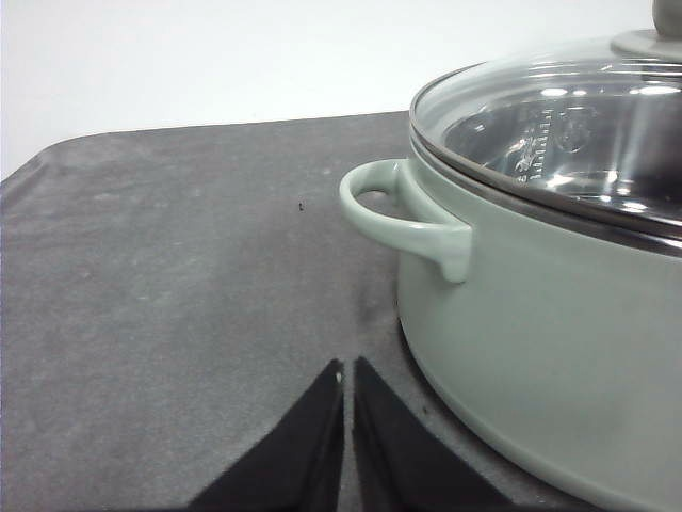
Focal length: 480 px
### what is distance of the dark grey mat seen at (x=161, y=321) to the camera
Roughly 13.4 inches.

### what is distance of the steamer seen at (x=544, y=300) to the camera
Roughly 6.4 inches.

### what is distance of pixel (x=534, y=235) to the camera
Roughly 6.2 inches.

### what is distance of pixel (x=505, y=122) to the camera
Roughly 12.1 inches.

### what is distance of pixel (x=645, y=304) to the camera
Roughly 5.6 inches.

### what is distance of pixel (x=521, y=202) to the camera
Roughly 6.2 inches.

